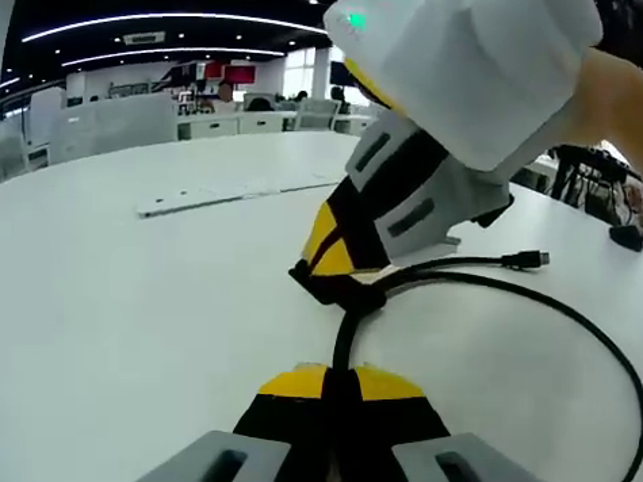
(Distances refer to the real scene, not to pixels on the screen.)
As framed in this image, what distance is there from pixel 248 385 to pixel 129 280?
0.12 meters

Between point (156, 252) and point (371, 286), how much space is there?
0.17 meters

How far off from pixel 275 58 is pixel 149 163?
658.3 cm

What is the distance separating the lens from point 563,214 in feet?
1.33

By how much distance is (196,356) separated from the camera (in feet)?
0.42

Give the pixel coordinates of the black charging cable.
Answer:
(626, 364)

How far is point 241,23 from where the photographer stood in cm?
433.3

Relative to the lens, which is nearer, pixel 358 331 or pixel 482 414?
pixel 482 414

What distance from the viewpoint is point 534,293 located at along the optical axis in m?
0.18

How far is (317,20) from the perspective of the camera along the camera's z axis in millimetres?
4364

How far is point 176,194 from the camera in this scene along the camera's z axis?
325 mm

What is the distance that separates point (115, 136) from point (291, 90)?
5.75m

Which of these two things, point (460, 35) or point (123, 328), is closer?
point (460, 35)

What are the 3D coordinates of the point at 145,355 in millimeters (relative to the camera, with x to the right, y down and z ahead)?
(-92, 60, 120)

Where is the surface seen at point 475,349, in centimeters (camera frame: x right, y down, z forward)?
(8.8, 6.4, 13.9)

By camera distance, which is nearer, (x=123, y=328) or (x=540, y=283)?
(x=123, y=328)

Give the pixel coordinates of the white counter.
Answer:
(85, 301)

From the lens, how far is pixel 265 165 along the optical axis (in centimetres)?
48.3

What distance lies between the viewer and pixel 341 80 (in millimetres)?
3650
